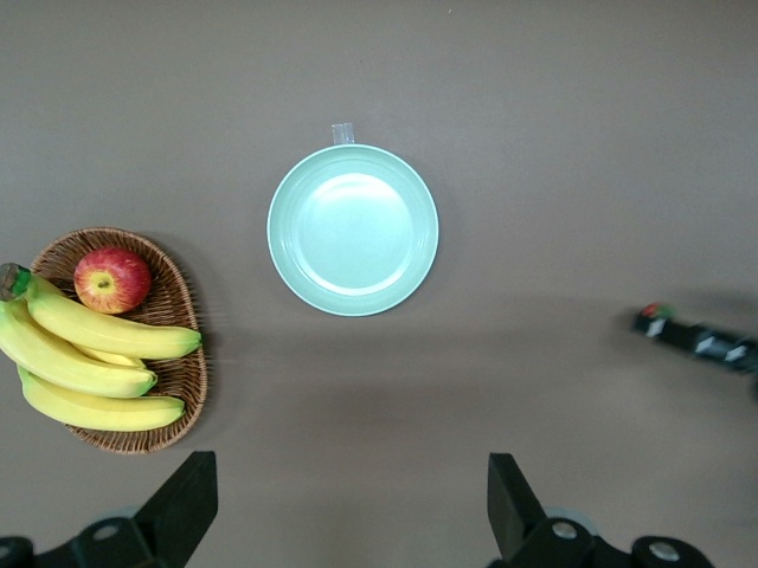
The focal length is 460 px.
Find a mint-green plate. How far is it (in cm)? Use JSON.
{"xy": [353, 225], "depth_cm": 54.7}
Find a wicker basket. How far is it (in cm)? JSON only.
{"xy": [167, 307], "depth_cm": 55.9}
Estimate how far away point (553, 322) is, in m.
0.560
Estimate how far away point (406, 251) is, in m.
0.547
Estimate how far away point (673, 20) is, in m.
0.513
